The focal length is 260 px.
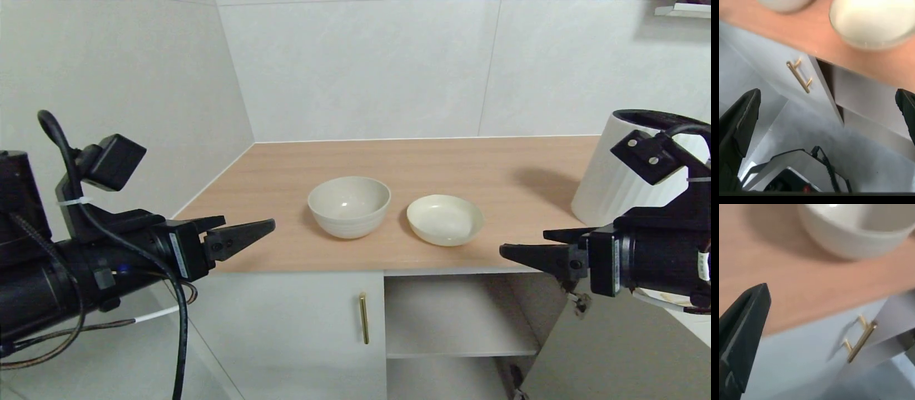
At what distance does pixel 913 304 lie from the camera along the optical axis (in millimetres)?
755

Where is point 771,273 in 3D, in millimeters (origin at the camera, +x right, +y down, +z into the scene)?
(-44, -28, 258)

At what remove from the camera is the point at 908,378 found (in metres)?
1.042

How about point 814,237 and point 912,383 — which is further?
point 912,383

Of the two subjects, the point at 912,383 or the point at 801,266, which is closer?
the point at 801,266

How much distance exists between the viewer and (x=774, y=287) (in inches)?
9.77

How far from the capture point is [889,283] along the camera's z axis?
0.278 m

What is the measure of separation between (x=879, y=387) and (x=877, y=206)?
833mm

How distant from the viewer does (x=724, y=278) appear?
0.245m

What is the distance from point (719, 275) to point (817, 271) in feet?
0.307

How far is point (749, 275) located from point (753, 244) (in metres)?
0.045

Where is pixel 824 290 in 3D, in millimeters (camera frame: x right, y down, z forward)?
(9, -11, 255)

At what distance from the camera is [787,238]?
0.962 feet

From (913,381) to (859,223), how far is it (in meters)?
0.904

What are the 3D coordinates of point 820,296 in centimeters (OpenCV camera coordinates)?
(0.5, -0.5, 25.1)

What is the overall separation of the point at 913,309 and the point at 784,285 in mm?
590

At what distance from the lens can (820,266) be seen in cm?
27.5

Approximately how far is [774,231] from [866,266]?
113mm

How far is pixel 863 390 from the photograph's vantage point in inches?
38.50

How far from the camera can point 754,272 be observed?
0.255 metres
